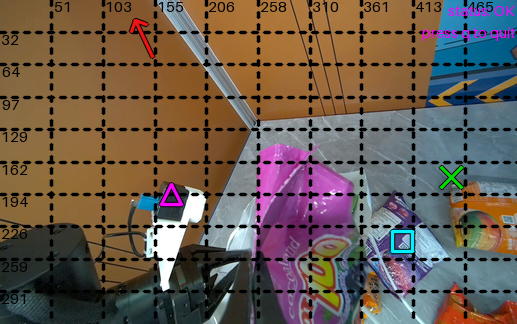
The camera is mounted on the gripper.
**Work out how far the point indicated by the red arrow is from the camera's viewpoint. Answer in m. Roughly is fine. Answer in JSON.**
{"result_m": 0.50}

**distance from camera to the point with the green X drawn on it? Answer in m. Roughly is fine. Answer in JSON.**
{"result_m": 0.39}

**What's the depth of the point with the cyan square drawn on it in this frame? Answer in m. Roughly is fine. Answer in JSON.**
{"result_m": 0.35}

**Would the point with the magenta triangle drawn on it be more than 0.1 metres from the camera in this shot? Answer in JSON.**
{"result": true}

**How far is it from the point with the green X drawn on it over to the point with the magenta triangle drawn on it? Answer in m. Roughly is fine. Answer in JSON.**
{"result_m": 0.55}

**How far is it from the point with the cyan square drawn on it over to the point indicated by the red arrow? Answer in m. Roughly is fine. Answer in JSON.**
{"result_m": 0.80}

